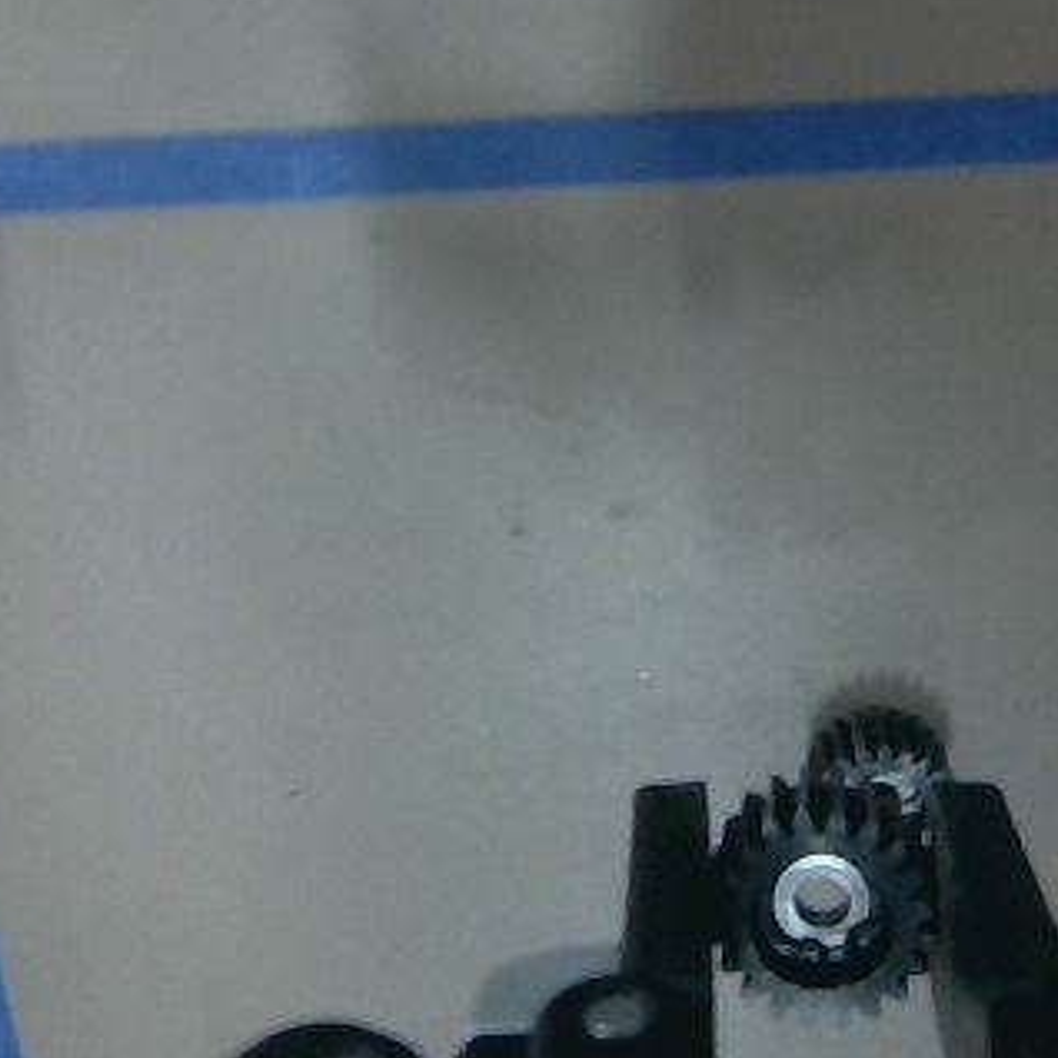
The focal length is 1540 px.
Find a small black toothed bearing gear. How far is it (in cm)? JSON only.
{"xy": [826, 876], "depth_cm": 14.1}
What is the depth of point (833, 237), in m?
0.21
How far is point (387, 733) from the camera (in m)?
0.24
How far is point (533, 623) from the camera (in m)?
0.23
